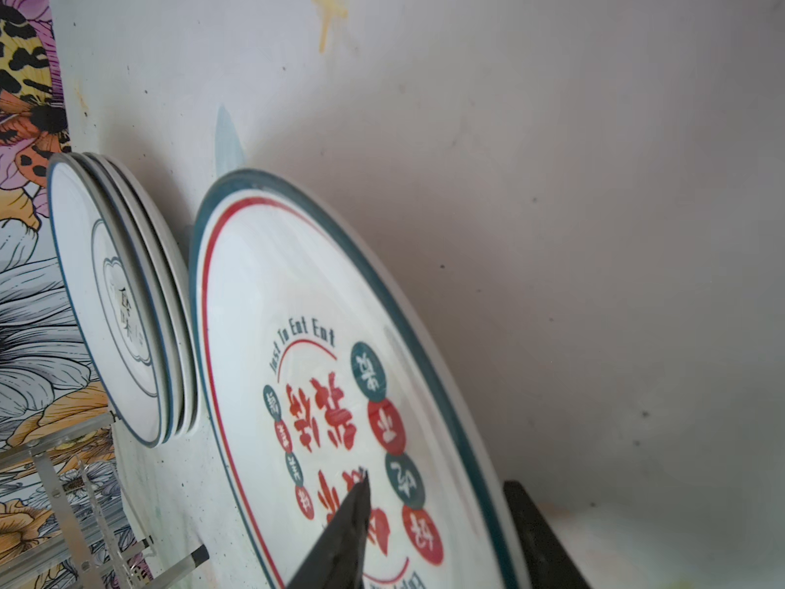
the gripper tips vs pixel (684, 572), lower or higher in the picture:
higher
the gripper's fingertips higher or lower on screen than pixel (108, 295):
lower
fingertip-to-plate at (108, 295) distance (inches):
11.6
